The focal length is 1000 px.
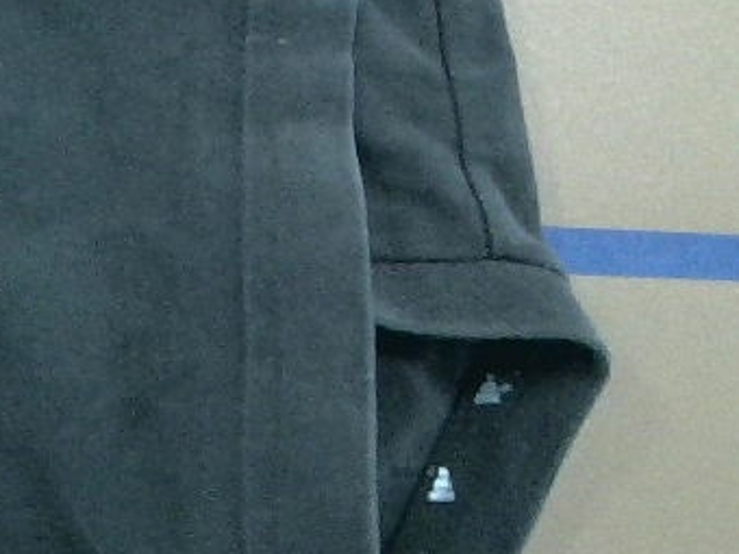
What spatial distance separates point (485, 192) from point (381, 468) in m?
0.055

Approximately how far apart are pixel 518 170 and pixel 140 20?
7.6 centimetres

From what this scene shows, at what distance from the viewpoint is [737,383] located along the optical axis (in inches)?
8.64

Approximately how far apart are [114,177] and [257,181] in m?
0.026

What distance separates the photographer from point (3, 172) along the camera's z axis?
173 mm

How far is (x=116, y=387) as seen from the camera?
0.174 meters

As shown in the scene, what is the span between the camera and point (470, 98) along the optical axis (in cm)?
19.4

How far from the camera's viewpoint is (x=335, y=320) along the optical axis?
0.174m

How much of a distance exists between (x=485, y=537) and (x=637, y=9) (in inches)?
4.72

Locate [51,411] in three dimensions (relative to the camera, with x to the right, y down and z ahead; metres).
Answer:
(-0.056, 0.024, 0.172)

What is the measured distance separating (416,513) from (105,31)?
0.107 m

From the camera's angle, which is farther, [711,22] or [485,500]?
[711,22]

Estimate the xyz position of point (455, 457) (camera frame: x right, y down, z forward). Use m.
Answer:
(0.016, 0.034, 0.193)

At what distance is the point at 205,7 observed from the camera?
0.612ft

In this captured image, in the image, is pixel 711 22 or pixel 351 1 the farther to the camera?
pixel 711 22

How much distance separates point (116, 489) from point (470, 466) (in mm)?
66

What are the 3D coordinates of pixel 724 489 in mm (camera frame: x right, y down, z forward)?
(73, 44, 215)

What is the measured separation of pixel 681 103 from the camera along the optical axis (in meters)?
0.226

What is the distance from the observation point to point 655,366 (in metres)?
0.215

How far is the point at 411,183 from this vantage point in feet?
0.636

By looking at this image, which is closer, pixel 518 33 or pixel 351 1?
pixel 351 1
